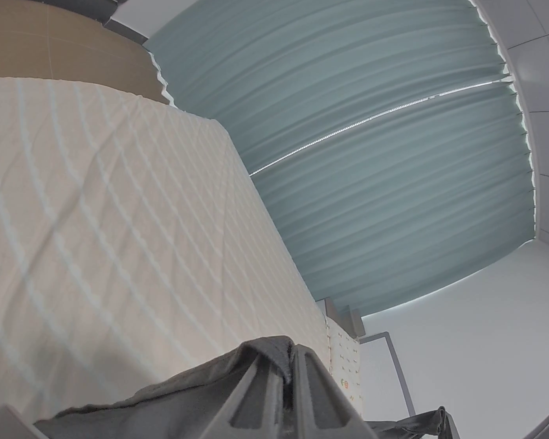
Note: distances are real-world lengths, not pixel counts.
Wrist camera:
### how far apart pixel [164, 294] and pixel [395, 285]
approximately 6.4 ft

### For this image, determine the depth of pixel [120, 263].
approximately 1.0 ft

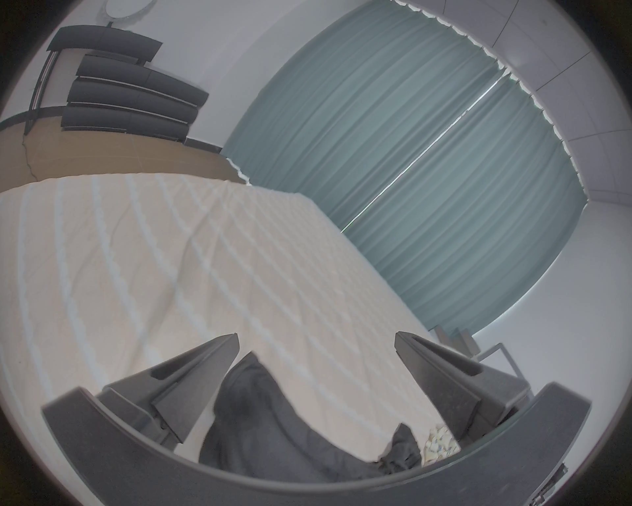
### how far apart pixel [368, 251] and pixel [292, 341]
approximately 4.1 ft

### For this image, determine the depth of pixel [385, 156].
approximately 3.9 ft

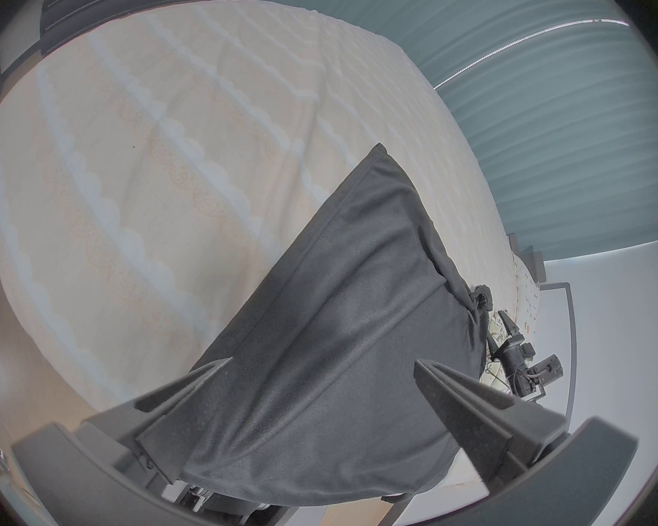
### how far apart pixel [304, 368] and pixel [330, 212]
approximately 0.4 ft

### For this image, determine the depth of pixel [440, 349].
approximately 0.9 ft

